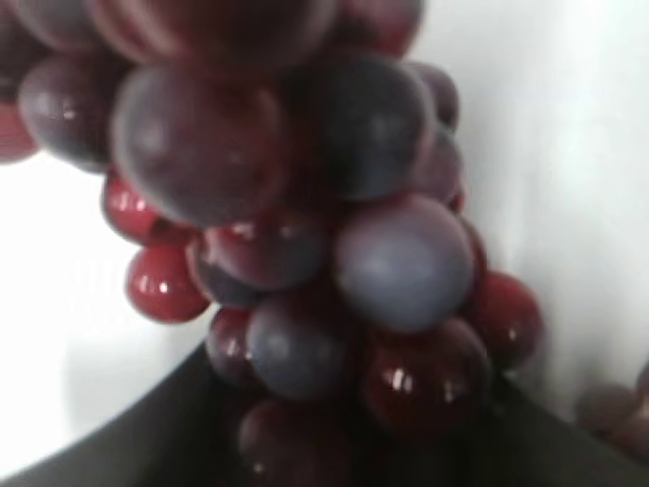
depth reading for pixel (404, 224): 0.067 m
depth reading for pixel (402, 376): 0.075 m
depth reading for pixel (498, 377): 0.092 m
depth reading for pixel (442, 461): 0.082 m
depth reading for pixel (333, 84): 0.062 m
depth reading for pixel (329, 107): 0.062 m
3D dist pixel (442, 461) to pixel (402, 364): 0.021 m
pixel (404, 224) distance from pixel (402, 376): 0.024 m
